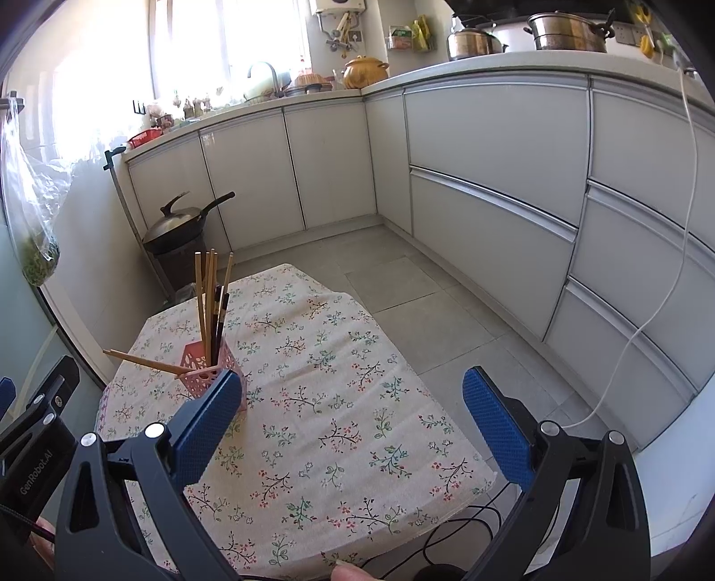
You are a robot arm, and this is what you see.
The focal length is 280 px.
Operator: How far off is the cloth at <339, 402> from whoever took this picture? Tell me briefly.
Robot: From the lens, the cloth at <339, 402> is about 37.4 cm away.
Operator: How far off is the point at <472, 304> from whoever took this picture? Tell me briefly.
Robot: From the lens, the point at <472, 304> is about 90.4 cm away.
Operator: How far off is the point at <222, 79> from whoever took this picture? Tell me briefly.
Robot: From the lens, the point at <222, 79> is about 121.3 cm away.
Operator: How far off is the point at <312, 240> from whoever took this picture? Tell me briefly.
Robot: From the lens, the point at <312, 240> is about 145.6 cm away.
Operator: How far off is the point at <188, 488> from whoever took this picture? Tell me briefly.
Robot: From the lens, the point at <188, 488> is about 26.1 cm away.
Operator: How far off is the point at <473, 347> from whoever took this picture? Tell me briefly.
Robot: From the lens, the point at <473, 347> is about 74.5 cm away.
